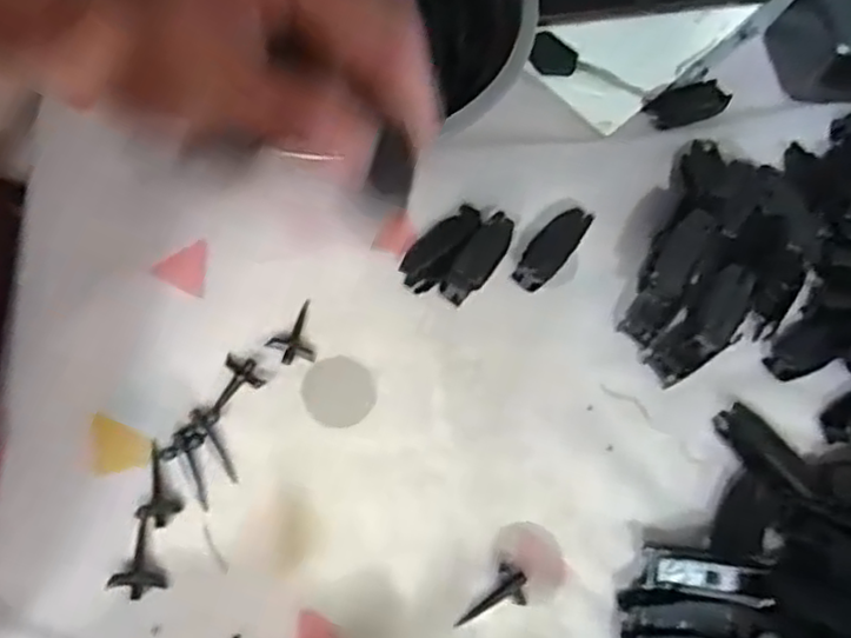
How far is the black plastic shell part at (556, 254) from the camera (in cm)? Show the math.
Opposite edges: (580, 208), (521, 287)
Actual span: about 4.8 cm
Apparent span = sqrt((580 - 521)^2 + (287 - 208)^2) = 99 px
Focal length: about 780 px
Depth = focal length * actual span / apparent span = 780 * 4.8 / 99 = 37.8 cm
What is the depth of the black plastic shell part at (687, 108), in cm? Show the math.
Opposite edges: (646, 115), (729, 93)
Actual span: about 4.7 cm
Apparent span = sqrt((729 - 646)^2 + (115 - 93)^2) = 86 px
Depth = focal length * actual span / apparent span = 780 * 4.7 / 86 = 42.6 cm
